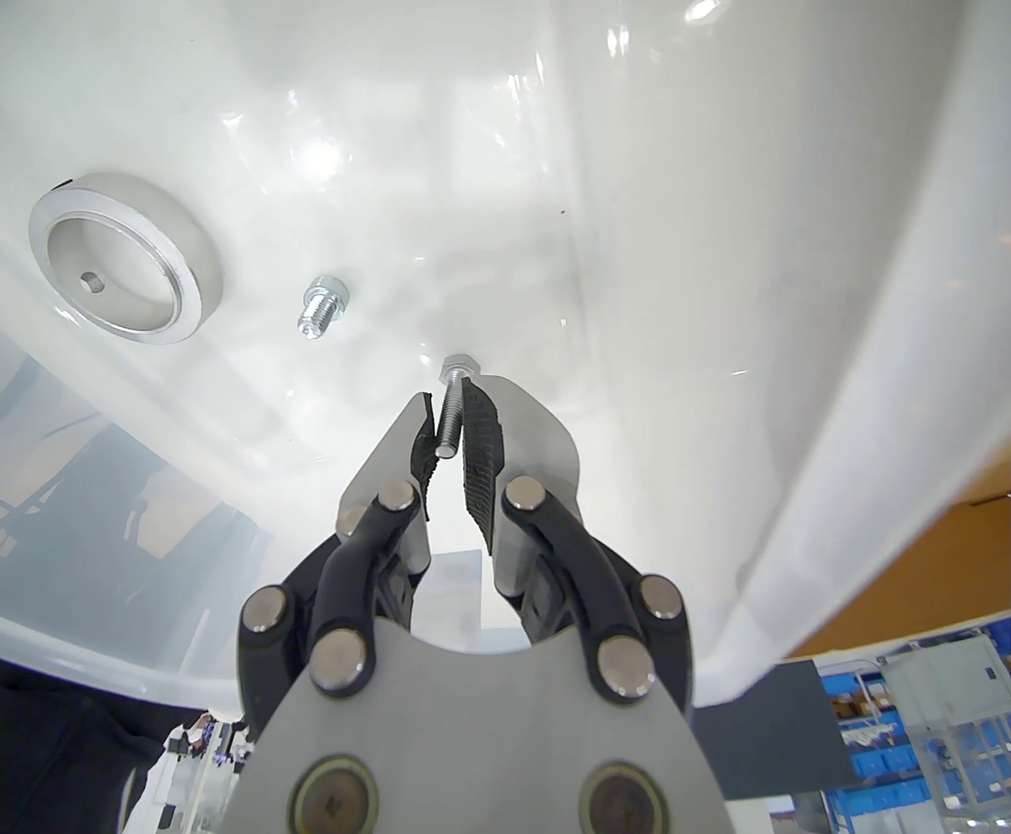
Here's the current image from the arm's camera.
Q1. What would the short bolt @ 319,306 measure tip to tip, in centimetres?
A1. Best guess, 2 centimetres.

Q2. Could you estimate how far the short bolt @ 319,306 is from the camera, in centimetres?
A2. It's roughly 12 centimetres from the lens.

